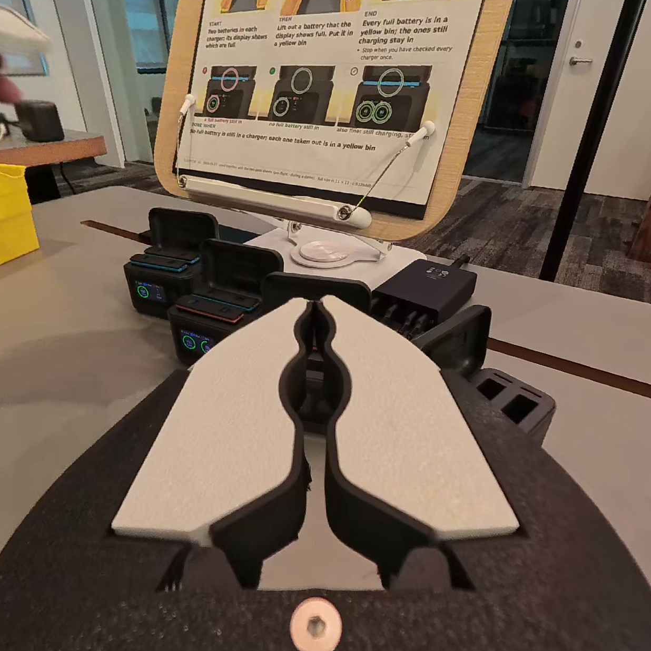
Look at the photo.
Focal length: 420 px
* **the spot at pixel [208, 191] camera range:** 415mm.
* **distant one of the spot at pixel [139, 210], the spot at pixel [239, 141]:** The spot at pixel [139, 210].
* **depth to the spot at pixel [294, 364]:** 98mm.
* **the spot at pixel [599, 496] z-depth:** 248mm.
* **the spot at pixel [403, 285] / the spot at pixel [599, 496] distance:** 235mm.
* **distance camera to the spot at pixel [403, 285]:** 419mm.
